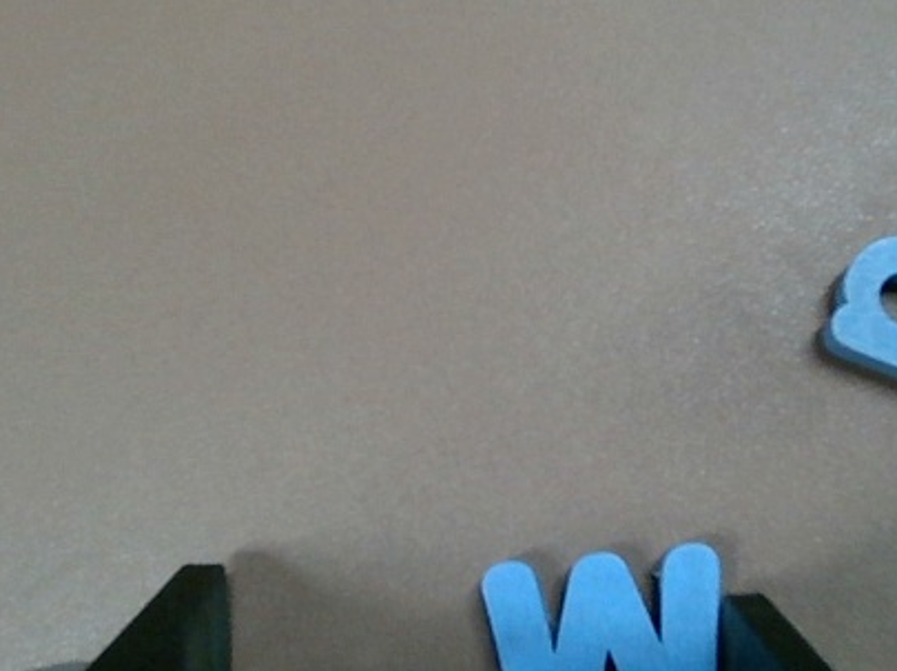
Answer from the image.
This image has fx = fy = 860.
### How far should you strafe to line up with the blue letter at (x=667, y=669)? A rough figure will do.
right: 3 cm

